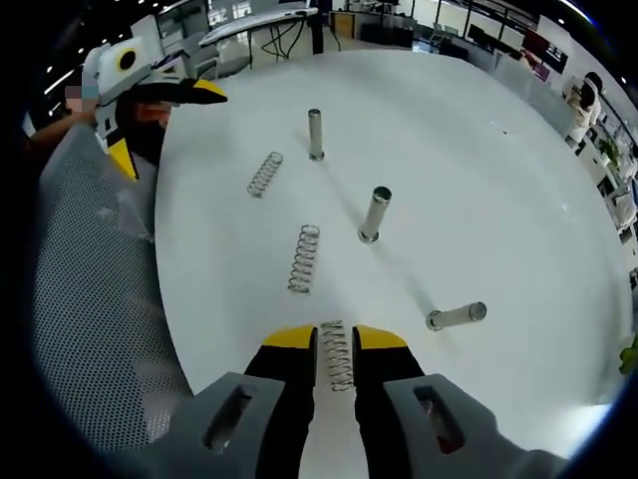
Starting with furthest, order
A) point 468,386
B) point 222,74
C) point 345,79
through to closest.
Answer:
1. point 222,74
2. point 345,79
3. point 468,386

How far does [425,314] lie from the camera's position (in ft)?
0.47

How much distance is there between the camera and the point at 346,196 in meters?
0.20

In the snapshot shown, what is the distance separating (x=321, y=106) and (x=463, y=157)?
216mm

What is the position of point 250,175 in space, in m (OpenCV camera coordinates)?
(-0.082, -0.064, 0.210)

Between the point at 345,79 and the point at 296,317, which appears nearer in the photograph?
the point at 296,317

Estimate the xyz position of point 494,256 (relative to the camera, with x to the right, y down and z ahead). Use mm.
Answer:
(168, 22, 163)

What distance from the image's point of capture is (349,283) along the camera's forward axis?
0.16m

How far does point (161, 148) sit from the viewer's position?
0.839 feet

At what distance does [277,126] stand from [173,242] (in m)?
0.19

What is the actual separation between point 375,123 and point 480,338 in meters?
0.28

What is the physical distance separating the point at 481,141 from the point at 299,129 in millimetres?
288

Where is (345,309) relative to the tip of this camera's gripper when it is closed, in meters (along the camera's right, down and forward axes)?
(0.009, -0.007, 0.022)

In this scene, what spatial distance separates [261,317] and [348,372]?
0.07 meters

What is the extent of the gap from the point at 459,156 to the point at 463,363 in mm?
243

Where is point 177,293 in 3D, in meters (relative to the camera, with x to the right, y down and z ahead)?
(-0.134, 0.053, 0.150)

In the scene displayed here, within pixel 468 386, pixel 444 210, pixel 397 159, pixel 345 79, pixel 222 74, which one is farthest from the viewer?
pixel 222 74

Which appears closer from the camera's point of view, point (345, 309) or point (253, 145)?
point (345, 309)

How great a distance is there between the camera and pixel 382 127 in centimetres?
24.9

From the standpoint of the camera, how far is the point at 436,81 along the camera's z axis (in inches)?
14.41

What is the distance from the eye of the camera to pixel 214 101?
18.3cm

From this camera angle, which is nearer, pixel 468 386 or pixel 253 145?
pixel 468 386

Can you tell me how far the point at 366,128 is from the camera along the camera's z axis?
9.72 inches

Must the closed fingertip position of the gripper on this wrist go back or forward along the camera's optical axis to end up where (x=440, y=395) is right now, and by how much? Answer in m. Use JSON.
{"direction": "back", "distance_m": 0.080}

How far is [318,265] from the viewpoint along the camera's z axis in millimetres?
164

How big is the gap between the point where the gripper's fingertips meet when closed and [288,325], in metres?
0.04

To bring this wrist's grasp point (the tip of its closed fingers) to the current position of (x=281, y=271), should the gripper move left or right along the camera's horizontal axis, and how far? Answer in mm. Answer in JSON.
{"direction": "left", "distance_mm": 40}
